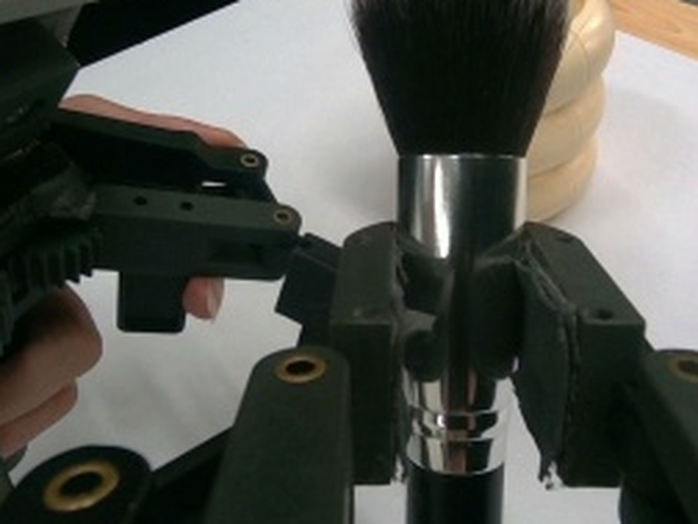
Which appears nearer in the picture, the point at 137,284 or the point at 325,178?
the point at 137,284

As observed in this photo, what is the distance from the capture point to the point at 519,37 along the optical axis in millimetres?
76

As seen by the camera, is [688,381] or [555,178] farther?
[555,178]

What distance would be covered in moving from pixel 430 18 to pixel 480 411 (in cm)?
5.4

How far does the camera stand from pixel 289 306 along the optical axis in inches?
6.41

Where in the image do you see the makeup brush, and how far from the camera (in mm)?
[452,84], 78 mm

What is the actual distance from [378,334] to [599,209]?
0.258 metres

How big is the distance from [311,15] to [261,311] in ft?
0.962

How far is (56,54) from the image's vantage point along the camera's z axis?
0.130m

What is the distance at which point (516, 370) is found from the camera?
0.287 ft

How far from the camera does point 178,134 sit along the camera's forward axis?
6.61 inches

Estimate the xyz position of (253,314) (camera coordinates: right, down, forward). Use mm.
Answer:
(-45, 25, 292)

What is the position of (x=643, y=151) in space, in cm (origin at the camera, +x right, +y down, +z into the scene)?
(16.2, -6.1, 31.7)

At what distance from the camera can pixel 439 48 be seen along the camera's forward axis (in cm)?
7.7

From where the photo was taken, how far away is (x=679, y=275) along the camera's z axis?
0.855 feet

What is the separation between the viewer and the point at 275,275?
0.163 m

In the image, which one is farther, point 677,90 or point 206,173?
point 677,90

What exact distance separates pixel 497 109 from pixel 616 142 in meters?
0.283
